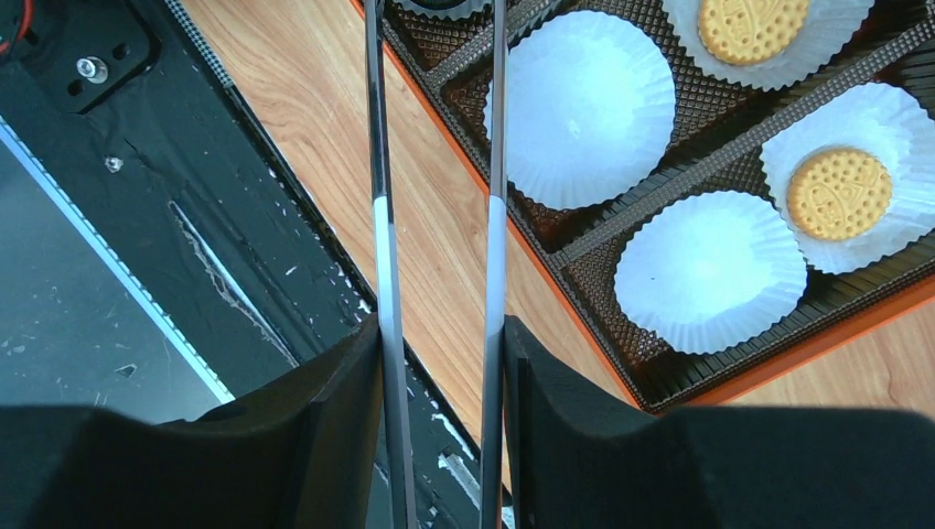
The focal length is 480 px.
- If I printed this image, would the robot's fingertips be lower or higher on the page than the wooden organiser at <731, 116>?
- lower
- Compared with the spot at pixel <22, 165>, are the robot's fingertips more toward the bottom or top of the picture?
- bottom
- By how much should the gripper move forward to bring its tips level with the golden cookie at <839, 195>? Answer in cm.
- approx. 11 centimeters
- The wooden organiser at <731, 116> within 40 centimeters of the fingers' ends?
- yes
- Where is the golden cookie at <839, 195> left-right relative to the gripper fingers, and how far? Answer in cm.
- right by 20 centimeters
